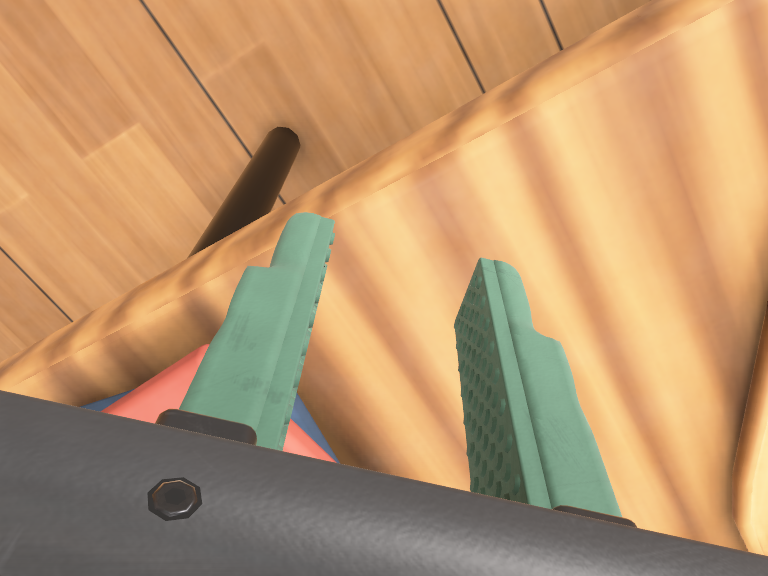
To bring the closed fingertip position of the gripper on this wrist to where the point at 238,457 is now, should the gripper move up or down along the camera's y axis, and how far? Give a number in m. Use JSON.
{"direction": "down", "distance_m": 0.021}

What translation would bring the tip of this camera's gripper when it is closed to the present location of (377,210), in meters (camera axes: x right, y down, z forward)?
(-0.006, -0.034, 0.152)

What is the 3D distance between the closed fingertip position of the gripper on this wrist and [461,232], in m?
0.162

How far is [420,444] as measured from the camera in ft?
1.253

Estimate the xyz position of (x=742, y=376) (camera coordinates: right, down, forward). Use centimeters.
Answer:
(19.7, 4.9, 34.7)

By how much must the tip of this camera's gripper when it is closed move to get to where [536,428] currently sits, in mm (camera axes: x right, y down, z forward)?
(21, 26, -54)

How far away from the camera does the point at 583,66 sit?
273 millimetres

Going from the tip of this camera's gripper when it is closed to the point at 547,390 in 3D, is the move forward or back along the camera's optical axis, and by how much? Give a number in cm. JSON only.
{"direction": "back", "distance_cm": 4.4}

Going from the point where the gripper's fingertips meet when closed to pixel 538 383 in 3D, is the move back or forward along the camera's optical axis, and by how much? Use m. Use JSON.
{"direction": "back", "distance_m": 0.043}

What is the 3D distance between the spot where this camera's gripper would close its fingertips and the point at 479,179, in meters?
0.155

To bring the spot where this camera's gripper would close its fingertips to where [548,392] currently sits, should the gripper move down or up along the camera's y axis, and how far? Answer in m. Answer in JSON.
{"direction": "down", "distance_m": 0.022}

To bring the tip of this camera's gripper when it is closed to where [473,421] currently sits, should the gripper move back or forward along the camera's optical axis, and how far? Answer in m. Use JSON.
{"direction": "back", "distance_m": 0.033}

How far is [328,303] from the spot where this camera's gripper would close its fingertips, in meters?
0.183

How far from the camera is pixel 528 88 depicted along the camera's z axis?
0.283 meters

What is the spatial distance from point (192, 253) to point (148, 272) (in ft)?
1.911

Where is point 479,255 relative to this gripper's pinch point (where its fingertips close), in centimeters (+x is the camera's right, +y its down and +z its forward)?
(4.4, -1.3, 16.2)

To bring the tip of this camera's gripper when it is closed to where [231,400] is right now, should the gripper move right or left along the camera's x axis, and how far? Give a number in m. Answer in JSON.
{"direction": "left", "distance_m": 0.024}

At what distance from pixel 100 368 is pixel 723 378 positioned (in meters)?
0.349

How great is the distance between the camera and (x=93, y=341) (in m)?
0.354

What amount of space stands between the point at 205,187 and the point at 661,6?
0.944 meters
